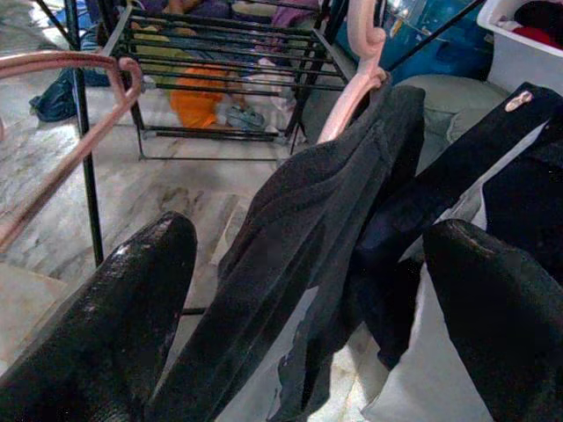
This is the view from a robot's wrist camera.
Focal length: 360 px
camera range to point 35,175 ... 41.7 in.
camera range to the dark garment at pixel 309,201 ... 5.3 in.
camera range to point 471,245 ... 3.2 in.
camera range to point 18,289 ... 31.8 in.
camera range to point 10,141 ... 45.2 in.
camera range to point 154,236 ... 3.2 in.
